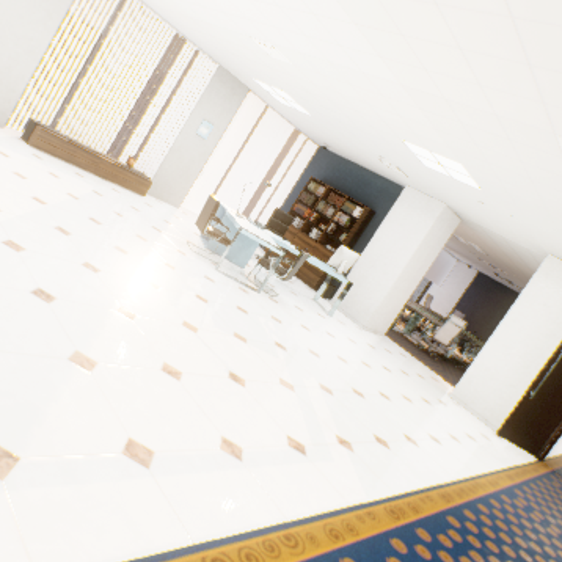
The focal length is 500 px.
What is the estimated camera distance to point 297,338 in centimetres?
669

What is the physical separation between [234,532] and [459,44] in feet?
10.8

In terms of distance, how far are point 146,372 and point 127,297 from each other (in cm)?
119

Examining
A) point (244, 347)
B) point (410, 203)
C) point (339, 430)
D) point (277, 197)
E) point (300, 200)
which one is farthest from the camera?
point (277, 197)

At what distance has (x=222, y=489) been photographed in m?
2.80

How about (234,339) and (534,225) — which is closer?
(234,339)

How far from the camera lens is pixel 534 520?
18.6 ft

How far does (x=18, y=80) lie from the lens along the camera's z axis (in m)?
7.38

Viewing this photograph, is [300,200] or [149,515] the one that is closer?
[149,515]

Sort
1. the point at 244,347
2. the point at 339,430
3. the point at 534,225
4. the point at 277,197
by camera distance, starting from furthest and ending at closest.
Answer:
1. the point at 277,197
2. the point at 534,225
3. the point at 244,347
4. the point at 339,430

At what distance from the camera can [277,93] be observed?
9037 mm

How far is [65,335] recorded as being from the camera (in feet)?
10.5

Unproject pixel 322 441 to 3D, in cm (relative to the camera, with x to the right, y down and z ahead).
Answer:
(31, 125, 418)

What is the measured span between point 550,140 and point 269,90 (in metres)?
6.10

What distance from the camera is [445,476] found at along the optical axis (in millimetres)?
5242

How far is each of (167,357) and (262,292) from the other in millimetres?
4241

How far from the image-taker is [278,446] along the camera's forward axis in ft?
11.9

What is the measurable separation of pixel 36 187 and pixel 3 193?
3.09 ft

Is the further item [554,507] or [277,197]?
[277,197]

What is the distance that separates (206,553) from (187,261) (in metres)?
4.95

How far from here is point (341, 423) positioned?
4.83 metres

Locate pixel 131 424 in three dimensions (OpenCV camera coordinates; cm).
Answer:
(-83, 77, 279)

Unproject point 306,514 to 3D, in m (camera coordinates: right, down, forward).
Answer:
(0.13, 1.33, 3.10)
